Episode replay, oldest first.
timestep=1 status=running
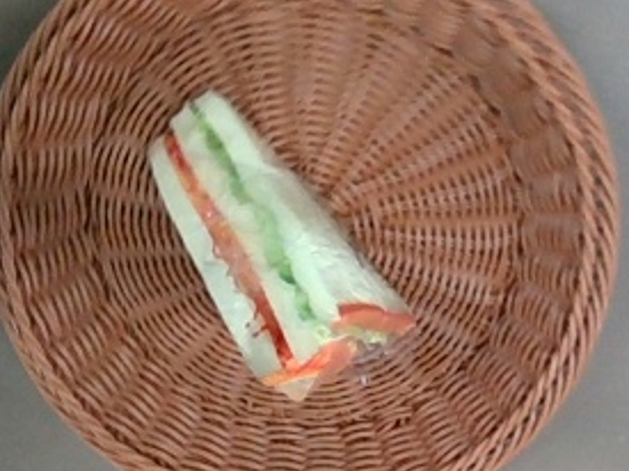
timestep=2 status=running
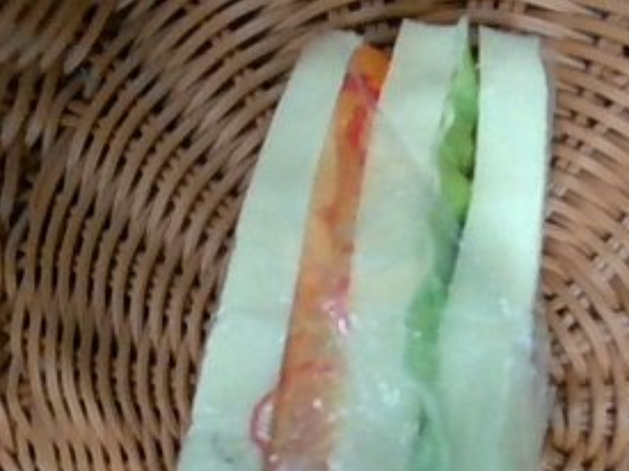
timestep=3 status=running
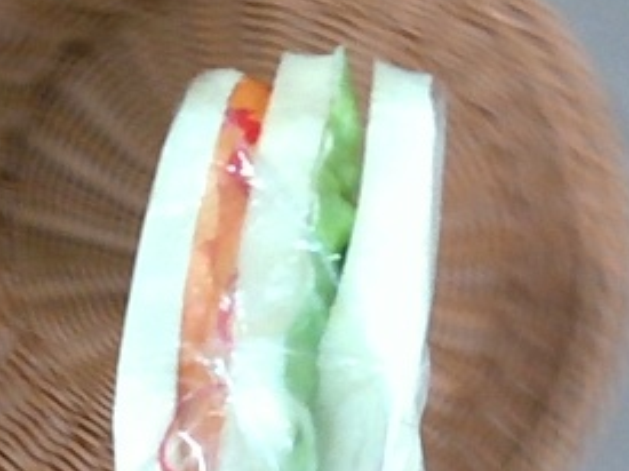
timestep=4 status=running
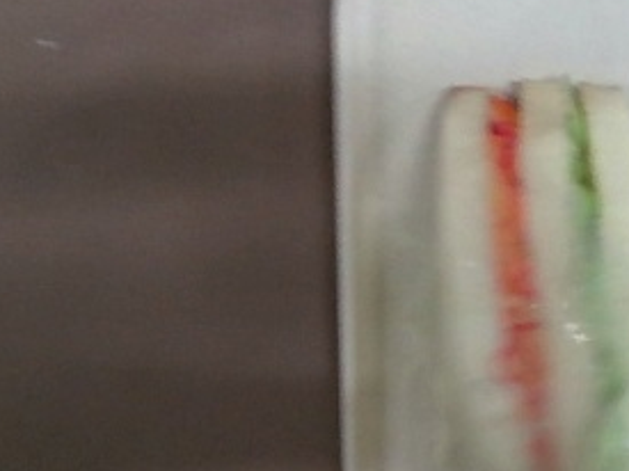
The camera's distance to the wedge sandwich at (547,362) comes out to 20.0cm.
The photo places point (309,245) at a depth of 27.0cm.
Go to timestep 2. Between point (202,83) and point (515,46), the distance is 6.9cm.
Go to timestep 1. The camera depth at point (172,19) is 42.5cm.
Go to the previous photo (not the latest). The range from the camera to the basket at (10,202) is 38.2cm.
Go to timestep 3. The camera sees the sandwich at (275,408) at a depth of 12.9cm.
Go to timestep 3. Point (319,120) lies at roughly 15.8cm from the camera.
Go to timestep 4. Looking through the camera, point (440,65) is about 25.1cm away.
